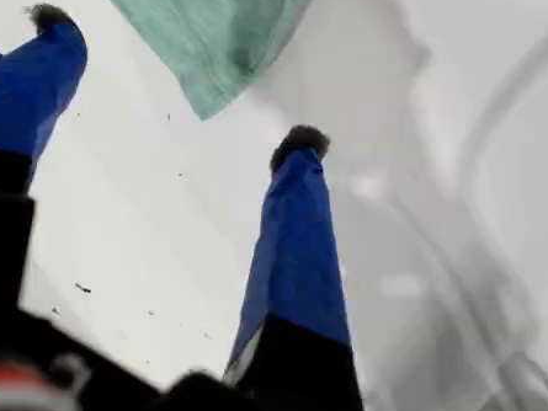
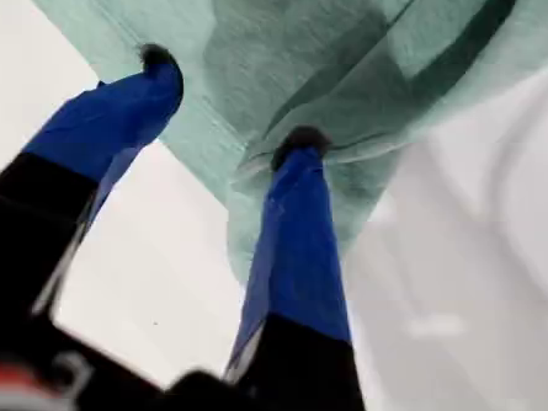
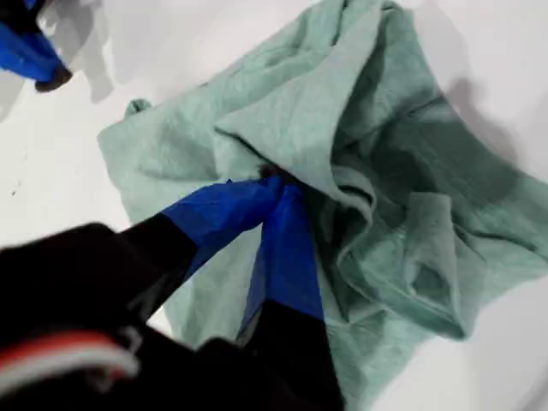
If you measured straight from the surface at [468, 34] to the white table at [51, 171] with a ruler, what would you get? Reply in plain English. Measured in 3D, the distance from the surface at [468, 34] to the white table at [51, 171] is 26.5 cm.
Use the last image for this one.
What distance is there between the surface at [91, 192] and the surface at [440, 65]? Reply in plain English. Taking depth into account, the surface at [91, 192] and the surface at [440, 65] are 22.0 cm apart.
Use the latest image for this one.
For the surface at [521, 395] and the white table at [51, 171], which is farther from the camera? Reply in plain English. Between the white table at [51, 171] and the surface at [521, 395], the one that lies farther from the camera is the white table at [51, 171].
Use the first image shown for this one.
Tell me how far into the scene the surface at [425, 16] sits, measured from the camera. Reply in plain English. The camera sees the surface at [425, 16] at a depth of 19.8 cm.
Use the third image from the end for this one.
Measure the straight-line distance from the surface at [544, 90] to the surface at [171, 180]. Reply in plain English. distance from the surface at [544, 90] to the surface at [171, 180] is roughly 15.6 cm
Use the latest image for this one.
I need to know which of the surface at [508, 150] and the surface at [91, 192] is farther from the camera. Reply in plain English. Of the surface at [508, 150] and the surface at [91, 192], the one sitting further away is the surface at [91, 192].
